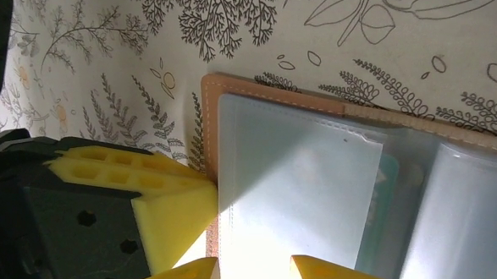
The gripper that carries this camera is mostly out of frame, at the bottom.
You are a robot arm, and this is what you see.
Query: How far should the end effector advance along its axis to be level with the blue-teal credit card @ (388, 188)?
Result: Roughly 0.009 m.
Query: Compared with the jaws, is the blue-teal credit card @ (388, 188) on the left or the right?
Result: Right.
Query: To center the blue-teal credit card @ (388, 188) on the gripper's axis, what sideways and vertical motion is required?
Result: Right by 0.037 m; up by 0.022 m.
